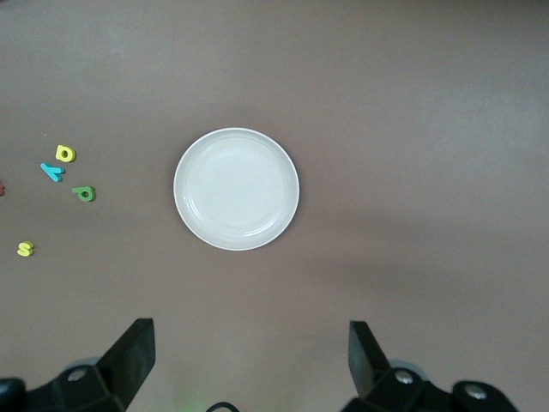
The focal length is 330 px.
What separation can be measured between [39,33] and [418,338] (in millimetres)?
810

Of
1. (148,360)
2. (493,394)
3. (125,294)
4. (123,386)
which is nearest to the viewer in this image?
(493,394)

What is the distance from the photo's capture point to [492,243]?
0.577 meters

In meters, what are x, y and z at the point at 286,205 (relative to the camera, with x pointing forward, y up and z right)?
(0.545, 0.003, 0.017)

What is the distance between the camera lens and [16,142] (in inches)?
20.86

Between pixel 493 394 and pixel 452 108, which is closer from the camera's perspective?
pixel 493 394

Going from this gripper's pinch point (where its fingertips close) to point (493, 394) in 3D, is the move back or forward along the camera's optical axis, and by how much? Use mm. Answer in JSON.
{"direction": "back", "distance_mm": 70}

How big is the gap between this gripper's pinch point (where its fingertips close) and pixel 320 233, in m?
0.416

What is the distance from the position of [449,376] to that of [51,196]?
0.795 meters

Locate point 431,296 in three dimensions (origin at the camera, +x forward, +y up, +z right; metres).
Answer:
(0.599, -0.162, 0.280)

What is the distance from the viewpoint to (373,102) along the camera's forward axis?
1.713 ft

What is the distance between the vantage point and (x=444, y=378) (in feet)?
2.087

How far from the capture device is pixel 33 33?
493mm

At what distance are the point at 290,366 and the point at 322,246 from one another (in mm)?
247

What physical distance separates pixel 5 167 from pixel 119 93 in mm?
231

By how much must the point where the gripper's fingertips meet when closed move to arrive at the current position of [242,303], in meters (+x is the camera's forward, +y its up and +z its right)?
(0.437, -0.114, -0.051)

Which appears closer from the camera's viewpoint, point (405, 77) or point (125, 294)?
point (405, 77)

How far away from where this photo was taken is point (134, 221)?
22.24 inches

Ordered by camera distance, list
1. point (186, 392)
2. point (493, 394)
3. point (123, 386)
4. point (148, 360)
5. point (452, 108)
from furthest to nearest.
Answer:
point (186, 392)
point (452, 108)
point (148, 360)
point (123, 386)
point (493, 394)

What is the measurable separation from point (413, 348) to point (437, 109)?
433mm

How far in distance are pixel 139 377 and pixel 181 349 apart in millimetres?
544

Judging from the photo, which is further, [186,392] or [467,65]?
[186,392]

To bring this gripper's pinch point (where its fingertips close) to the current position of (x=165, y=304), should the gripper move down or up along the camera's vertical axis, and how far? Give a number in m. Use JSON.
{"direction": "down", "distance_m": 0.116}

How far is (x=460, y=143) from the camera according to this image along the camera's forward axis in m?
0.538

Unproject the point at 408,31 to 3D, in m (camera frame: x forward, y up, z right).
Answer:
(0.498, 0.266, 0.200)

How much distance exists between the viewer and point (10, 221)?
0.561m

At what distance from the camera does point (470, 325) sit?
612mm
